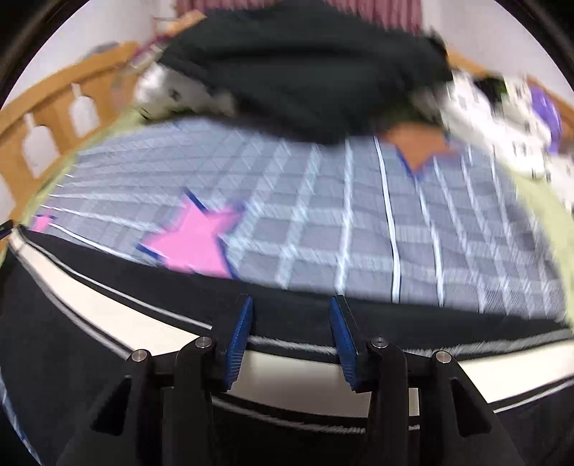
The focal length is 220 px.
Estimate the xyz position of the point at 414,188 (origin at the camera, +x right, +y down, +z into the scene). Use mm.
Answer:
(144, -65, 225)

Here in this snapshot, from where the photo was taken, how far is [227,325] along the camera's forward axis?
0.300 feet

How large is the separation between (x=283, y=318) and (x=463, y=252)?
177mm

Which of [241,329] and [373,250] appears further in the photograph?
[373,250]

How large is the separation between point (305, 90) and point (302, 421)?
1.052ft

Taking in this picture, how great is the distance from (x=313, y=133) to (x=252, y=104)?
9.6cm

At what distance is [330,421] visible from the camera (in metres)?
0.09

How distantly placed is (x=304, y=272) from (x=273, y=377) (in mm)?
79

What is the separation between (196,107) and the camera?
384mm

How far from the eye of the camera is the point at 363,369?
2.71 inches

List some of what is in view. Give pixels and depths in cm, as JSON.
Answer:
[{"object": "orange star", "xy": [416, 147], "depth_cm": 26.9}, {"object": "dark garment", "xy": [305, 72], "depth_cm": 22.9}]

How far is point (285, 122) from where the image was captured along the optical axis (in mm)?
248

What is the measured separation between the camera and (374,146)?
0.28 metres

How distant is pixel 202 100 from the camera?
1.207 feet

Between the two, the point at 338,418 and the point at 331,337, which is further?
the point at 331,337

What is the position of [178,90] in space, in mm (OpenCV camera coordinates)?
(-244, -334, 346)

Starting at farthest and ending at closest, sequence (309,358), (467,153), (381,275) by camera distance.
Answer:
(467,153)
(381,275)
(309,358)

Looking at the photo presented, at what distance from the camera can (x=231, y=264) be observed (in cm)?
16.9
